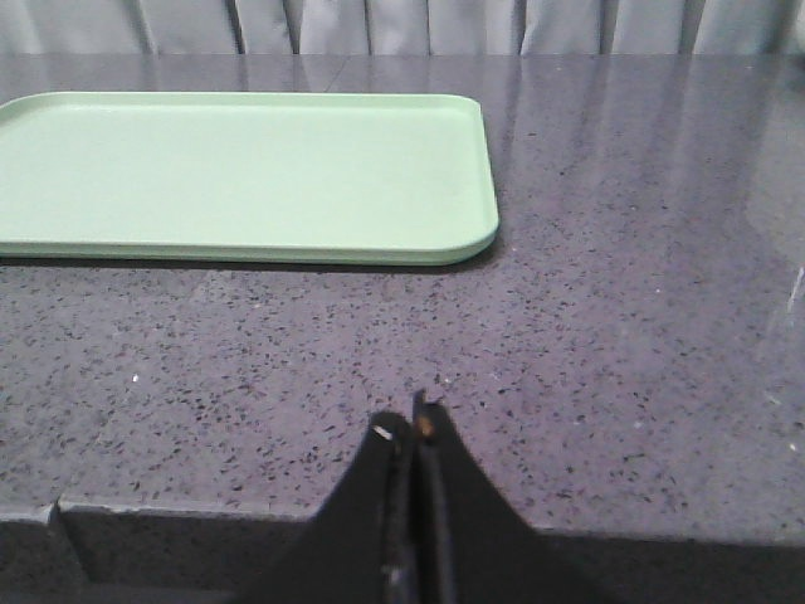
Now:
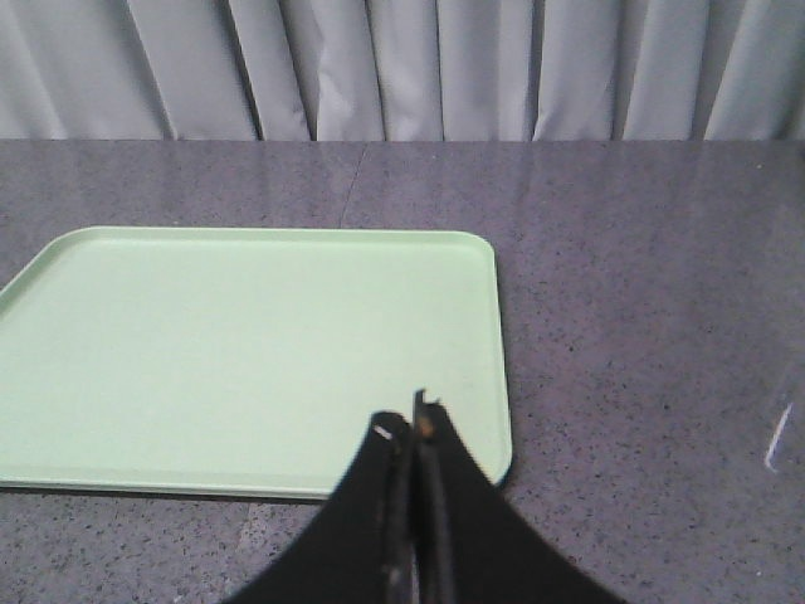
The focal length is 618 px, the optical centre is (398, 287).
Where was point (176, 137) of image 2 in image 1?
[156, 51]
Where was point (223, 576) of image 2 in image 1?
[172, 318]
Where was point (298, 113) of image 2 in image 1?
[282, 27]
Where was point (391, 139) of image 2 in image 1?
[376, 52]
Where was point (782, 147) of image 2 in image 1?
[774, 58]
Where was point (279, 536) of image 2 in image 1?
[239, 292]
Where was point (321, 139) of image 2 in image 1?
[304, 52]
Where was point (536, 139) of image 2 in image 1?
[524, 52]
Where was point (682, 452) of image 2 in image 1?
[683, 235]
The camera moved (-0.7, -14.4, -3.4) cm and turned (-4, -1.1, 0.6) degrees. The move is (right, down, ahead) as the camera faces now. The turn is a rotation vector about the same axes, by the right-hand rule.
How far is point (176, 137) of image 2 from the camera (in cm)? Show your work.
In image 1: (156, 51)
Lens distortion: small
With the camera's turn undone = (156, 51) rotated by (4, 1.1, -0.6) degrees = (160, 5)
Parallax in y = 5 - 137 = -132 px
Pixels from centre = 5 - 287 = -282 px
Depth = (focal length × move down - pixels from centre × move ahead) / parallax = (618 × (-14.4) - (-282) × (-3.4)) / (-132) = (-8899.2 - 958.8) / (-132) = -9858 / (-132) = 74.7 cm
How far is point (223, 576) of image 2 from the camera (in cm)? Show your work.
In image 1: (172, 318)
Lens distortion: small
With the camera's turn undone = (172, 318) rotated by (4, 1.1, -0.6) degrees = (186, 277)
Parallax in y = 277 - 576 = -299 px
Pixels from centre = 277 - 287 = -10 px
Depth = (focal length × move down - pixels from centre × move ahead) / parallax = (618 × (-14.4) - (-10) × (-3.4)) / (-299) = (-8899.2 - 34) / (-299) = -8933.2 / (-299) = 29.9 cm
